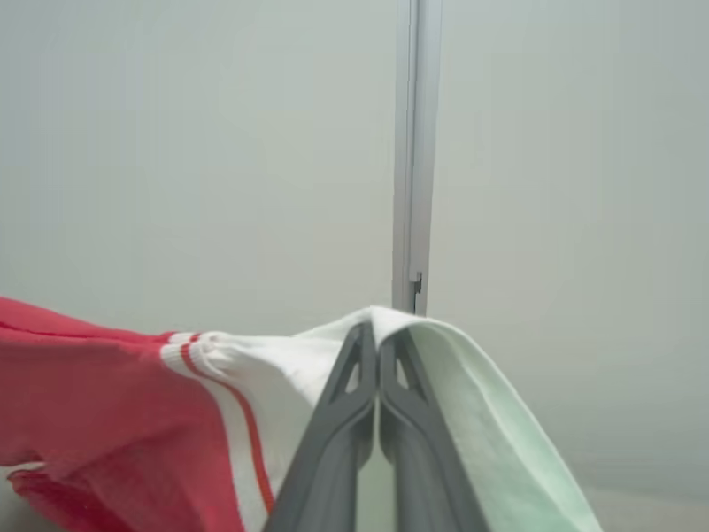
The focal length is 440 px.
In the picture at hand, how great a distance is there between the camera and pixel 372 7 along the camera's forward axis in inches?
26.04

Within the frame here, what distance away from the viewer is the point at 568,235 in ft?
1.984

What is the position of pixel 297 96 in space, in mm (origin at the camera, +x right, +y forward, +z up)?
(-92, 722, 271)

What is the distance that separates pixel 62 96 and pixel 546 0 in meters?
0.879

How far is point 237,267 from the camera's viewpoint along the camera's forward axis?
2.669 ft

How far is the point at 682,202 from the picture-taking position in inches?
21.67

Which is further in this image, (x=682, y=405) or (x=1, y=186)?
(x=1, y=186)

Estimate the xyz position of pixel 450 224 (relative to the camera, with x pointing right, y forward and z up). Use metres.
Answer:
(0.143, 0.662, 0.063)

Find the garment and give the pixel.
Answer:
[68, 382]

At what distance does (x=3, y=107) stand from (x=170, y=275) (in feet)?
1.709

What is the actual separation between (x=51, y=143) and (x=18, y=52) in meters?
0.191

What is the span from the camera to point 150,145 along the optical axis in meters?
0.833

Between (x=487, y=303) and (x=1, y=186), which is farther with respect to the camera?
(x=1, y=186)

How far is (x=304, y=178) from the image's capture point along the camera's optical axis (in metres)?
0.741

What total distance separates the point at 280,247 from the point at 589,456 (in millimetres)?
605

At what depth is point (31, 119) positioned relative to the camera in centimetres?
92.0

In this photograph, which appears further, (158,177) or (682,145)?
(158,177)

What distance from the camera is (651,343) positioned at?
0.585m
